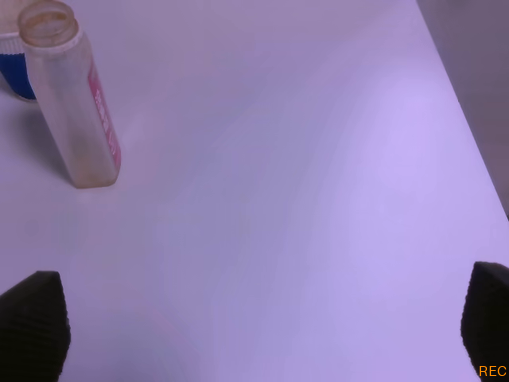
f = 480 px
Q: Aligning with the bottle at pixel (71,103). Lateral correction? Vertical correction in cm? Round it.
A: Move 13 cm left and 0 cm up.
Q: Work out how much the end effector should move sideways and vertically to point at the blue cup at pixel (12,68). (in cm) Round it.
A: About 22 cm left and 1 cm up.
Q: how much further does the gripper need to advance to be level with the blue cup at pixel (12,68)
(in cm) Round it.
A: I'd say 36 cm.
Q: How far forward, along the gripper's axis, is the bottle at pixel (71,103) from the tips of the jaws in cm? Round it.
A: Still 25 cm.
